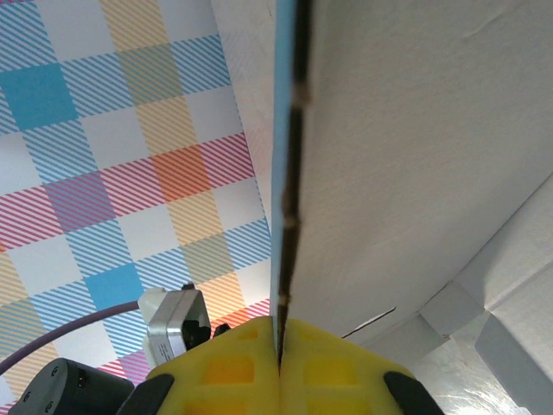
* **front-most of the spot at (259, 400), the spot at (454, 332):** spot at (259, 400)
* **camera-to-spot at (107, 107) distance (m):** 0.560
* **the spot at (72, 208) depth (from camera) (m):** 0.571
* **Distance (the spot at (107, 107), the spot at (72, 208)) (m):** 0.181
